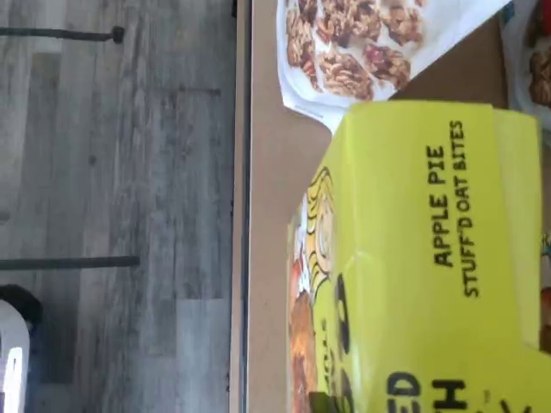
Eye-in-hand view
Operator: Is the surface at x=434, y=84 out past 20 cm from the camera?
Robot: Yep
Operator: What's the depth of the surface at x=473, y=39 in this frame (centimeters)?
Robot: 31.1
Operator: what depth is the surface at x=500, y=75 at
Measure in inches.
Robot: 12.1
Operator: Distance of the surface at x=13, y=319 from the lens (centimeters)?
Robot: 66.5
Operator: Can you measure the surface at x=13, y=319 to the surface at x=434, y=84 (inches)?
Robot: 23.6
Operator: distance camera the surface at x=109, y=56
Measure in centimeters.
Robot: 104.7
